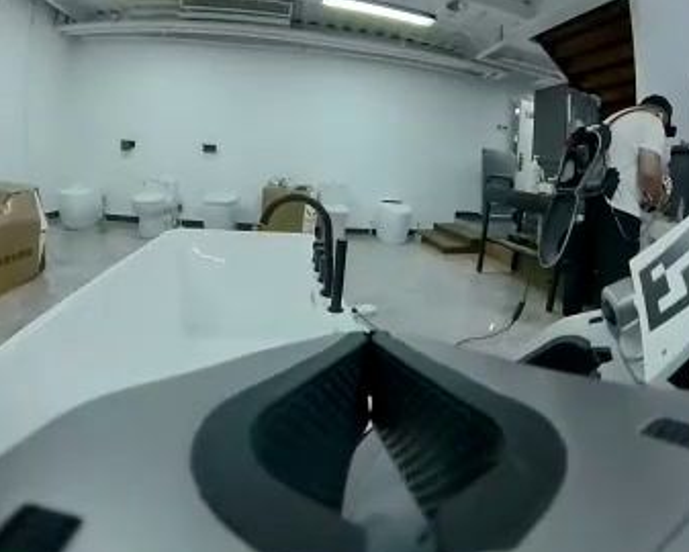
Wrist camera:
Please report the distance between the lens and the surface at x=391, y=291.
Depth: 8.0 feet.
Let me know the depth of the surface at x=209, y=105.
Close to 10.8 feet.
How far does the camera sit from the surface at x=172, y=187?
That's 11.1 feet.
